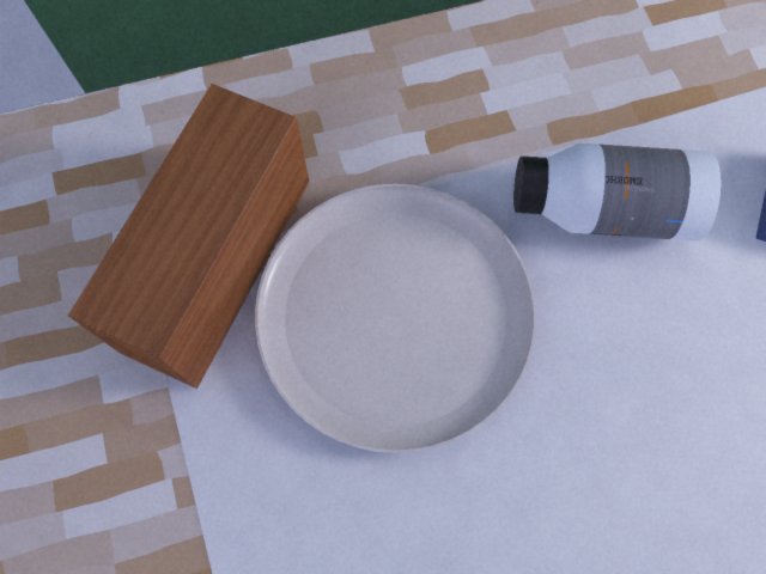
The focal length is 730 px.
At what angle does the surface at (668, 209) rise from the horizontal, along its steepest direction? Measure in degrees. 47
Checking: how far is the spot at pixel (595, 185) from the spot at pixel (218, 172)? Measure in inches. 7.2
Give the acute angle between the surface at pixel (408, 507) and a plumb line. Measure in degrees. 90
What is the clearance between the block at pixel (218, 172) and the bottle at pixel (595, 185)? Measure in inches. 4.5
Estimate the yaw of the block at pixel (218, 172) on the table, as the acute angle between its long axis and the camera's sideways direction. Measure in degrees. 66
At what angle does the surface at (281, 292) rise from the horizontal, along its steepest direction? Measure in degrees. 18
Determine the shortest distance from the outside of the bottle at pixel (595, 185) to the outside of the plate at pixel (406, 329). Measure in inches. 0.5
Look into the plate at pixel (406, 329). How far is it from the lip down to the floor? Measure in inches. 0.3
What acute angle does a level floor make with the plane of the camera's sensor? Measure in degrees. 19
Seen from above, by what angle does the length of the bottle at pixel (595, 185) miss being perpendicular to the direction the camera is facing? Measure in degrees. 4
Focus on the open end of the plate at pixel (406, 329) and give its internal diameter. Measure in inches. 5.6
